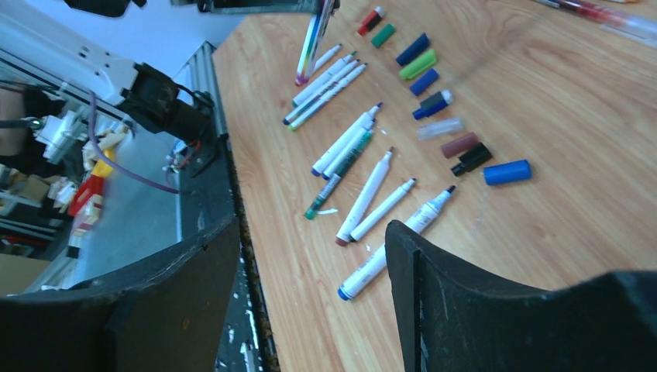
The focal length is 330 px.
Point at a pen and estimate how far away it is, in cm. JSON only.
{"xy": [356, 151], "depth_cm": 36.3}
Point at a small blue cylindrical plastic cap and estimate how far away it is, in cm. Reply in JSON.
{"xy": [512, 172], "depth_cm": 24.9}
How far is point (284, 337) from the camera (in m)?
0.334
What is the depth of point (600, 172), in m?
0.226
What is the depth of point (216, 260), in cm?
11.7
